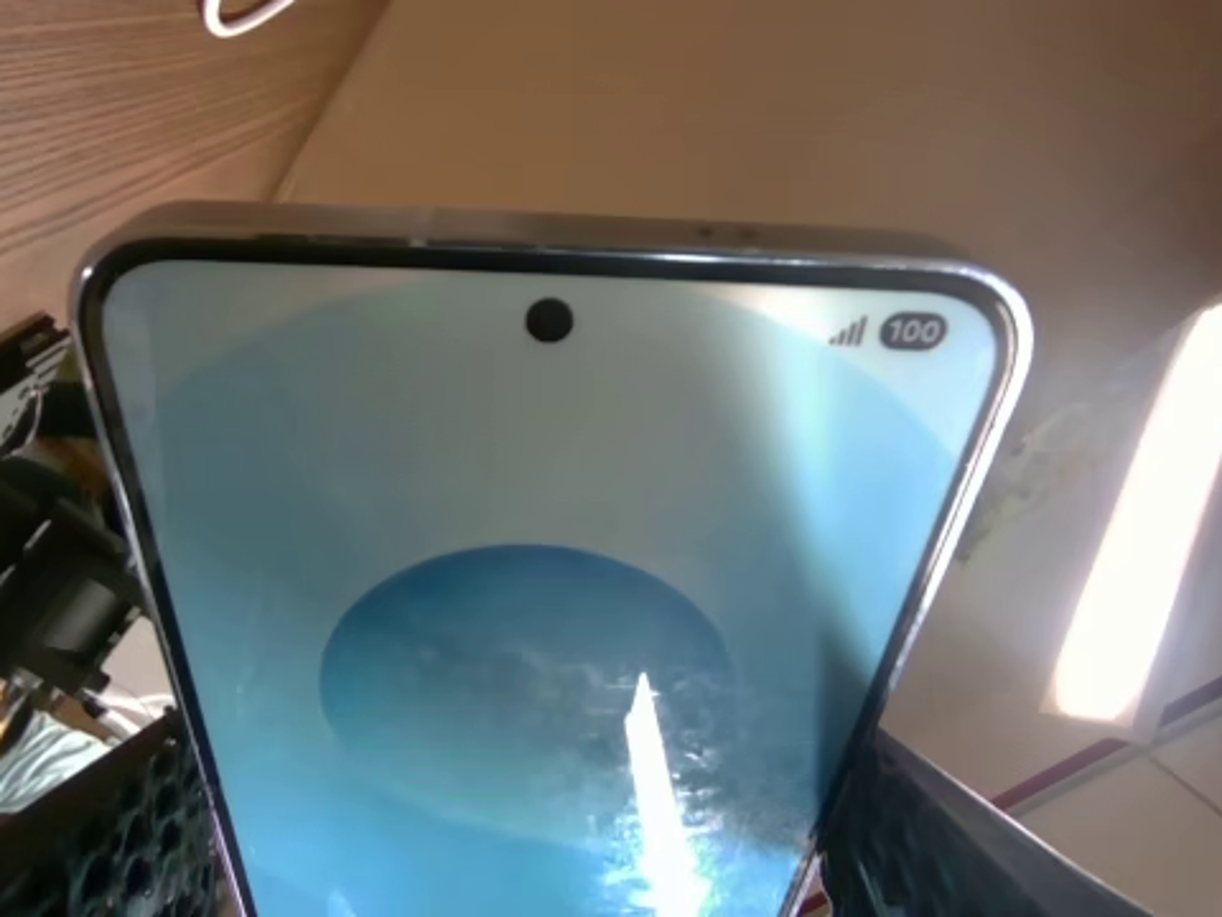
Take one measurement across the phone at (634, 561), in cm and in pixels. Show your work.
Real span ≈ 7.2 cm
Edges: (141, 561), (945, 561)
Span in pixels = 945 - 141 = 804 px
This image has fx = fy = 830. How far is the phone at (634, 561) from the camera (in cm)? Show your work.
Distance from the camera = focal length × real span / span in pixels = 830 × 7.2 / 804 = 7.4 cm
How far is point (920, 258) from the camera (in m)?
0.061
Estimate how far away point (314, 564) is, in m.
0.074
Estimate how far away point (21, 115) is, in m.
0.356
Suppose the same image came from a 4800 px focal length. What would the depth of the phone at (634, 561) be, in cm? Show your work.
Distance from the camera = focal length × real span / span in pixels = 4800 × 7.2 / 804 = 43.0 cm
